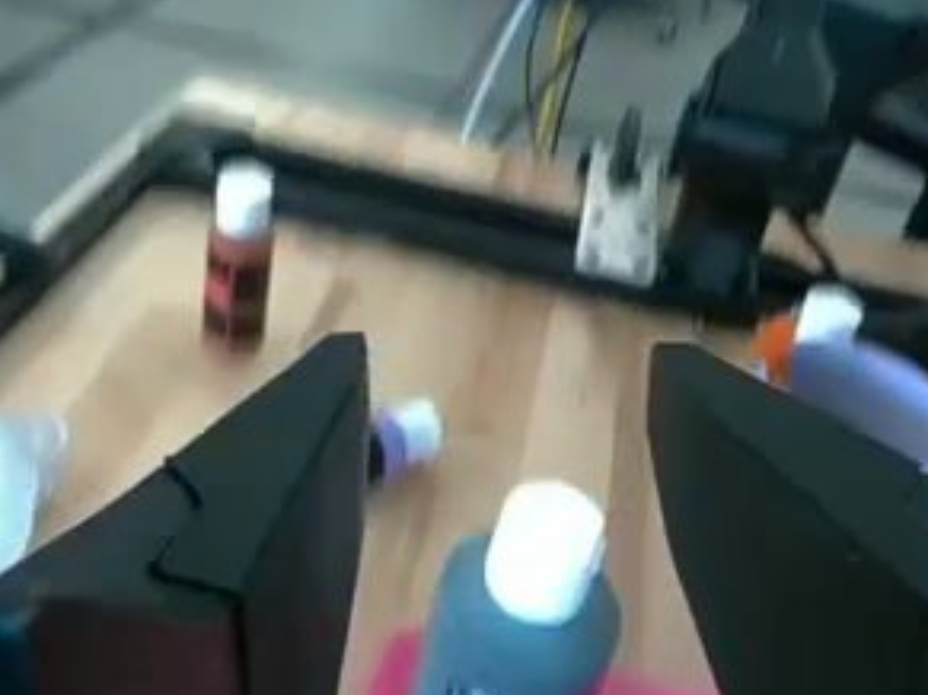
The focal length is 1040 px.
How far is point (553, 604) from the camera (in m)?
0.26
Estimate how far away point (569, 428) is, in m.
0.54
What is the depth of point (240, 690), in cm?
6.0
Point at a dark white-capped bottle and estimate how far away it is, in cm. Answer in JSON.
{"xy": [534, 594], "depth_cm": 25.5}
